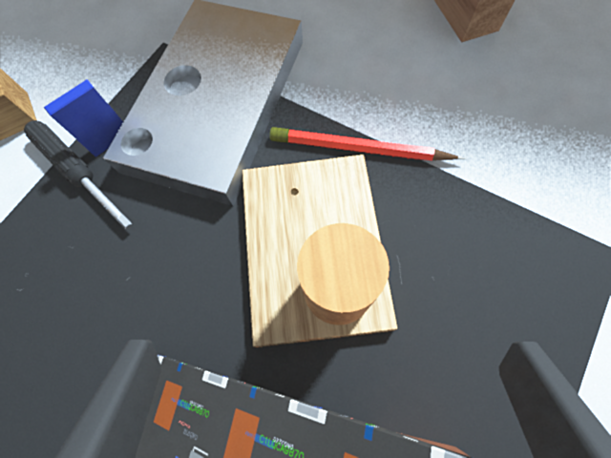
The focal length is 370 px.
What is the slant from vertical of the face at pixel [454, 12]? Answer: about 0°
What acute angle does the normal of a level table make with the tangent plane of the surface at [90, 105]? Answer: about 0°
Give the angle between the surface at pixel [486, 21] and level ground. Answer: about 90°
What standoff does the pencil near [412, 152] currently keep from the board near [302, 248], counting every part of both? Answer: about 7 mm
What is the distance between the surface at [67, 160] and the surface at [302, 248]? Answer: about 208 mm
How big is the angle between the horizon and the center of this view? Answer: about 70°
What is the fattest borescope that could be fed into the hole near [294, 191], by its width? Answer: about 6 mm
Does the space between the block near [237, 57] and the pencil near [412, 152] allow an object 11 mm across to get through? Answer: nope
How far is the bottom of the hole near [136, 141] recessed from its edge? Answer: about 14 mm
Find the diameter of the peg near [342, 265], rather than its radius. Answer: about 44 mm
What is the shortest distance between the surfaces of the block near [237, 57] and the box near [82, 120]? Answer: about 7 mm
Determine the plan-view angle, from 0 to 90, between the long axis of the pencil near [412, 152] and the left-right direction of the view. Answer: about 10°
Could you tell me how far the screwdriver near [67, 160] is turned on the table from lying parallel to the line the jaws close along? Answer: about 43°
